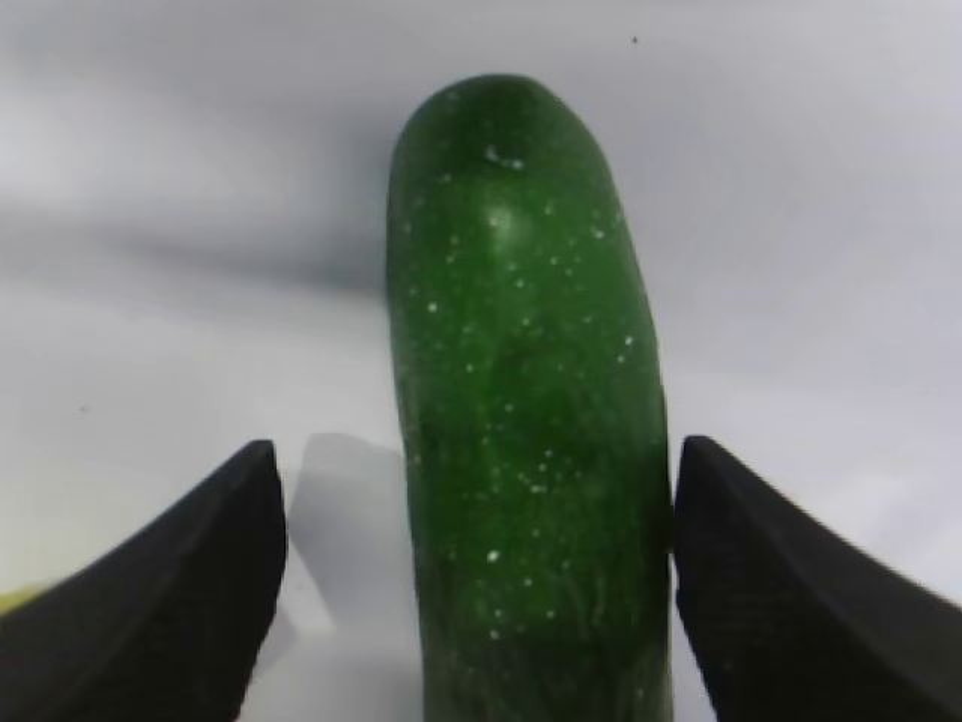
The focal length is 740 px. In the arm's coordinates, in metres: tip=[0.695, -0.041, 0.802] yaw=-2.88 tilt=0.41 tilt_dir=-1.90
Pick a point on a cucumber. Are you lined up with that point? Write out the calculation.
Cucumber: pixel (519, 346)
Where the gripper would land: (477, 487)
Gap right in the picture ≈ 0.001 m
Gap up in the picture ≈ 0.026 m
Picture right, in the arm's axes = (cos(yaw), sin(yaw)) = (cos(-2.88), sin(-2.88)) = (-0.966, -0.259)
Picture up, in the arm's axes = (-sin(yaw), cos(yaw)) = (0.259, -0.966)
Move = gap right × picture right + gap up × picture up = 0.001 × (-0.966, -0.259) + 0.026 × (0.259, -0.966) = (0.006, -0.025) m
Target = tip + move = (0.695, -0.041) + (0.006, -0.025) = (0.701, -0.066) m
Distance to move = √(0.006² + (-0.025)²) = 0.026 m
Lined up (within 0.02 m)? 0.026 ≥ 0.02, so no
